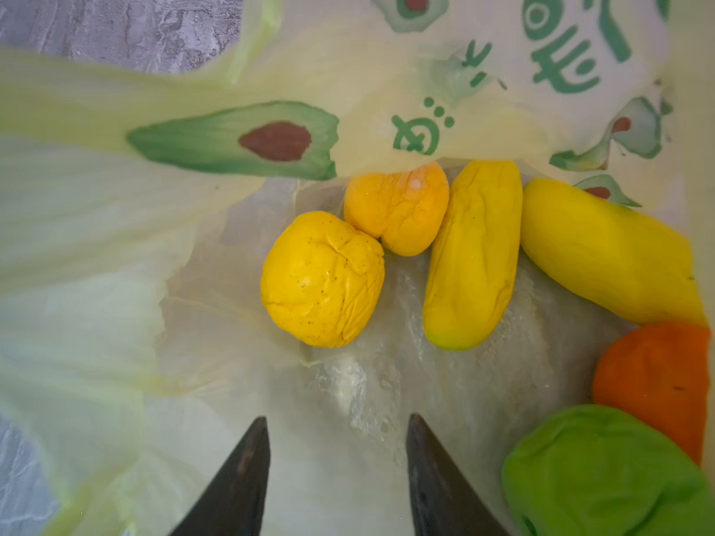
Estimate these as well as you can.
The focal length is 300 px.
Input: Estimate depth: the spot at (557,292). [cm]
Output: 22.1
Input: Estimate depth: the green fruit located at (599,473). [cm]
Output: 14.0
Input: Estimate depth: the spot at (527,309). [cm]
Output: 21.6
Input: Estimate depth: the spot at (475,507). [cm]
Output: 6.4
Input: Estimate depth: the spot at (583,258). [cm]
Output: 18.9
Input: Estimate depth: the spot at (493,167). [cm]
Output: 19.3
